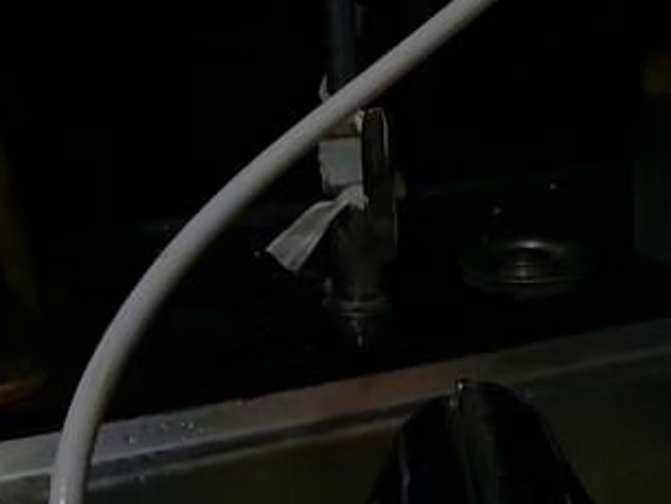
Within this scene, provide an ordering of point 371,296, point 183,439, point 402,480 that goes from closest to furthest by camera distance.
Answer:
point 402,480 < point 183,439 < point 371,296

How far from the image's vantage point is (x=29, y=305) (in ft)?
1.457

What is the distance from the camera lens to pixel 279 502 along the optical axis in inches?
17.30

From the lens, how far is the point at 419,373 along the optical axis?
46.7 cm

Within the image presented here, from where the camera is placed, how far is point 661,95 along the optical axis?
1.692ft

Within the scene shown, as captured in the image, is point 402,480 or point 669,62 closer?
point 402,480

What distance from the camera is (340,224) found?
0.469 metres

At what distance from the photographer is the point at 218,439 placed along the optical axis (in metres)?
0.437

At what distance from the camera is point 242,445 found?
435 millimetres

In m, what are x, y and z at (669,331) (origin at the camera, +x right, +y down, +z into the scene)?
(0.193, 0.046, 0.497)

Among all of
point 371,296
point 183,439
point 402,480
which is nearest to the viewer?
point 402,480

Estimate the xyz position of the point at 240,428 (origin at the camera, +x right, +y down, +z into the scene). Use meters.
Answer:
(-0.047, 0.088, 0.441)

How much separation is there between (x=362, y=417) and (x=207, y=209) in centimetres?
16.1

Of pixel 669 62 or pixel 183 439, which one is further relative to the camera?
pixel 669 62

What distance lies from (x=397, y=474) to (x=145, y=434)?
0.372m

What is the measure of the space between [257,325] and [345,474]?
0.347 ft

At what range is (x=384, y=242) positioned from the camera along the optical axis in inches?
17.44

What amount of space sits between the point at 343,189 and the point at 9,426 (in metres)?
0.204

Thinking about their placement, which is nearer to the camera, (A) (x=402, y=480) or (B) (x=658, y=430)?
(A) (x=402, y=480)

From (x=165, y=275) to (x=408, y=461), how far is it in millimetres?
248

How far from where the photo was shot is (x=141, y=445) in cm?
43.3

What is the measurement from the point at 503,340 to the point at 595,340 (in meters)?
0.054

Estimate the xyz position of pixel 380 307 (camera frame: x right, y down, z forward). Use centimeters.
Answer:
(2.6, 3.2, 50.0)
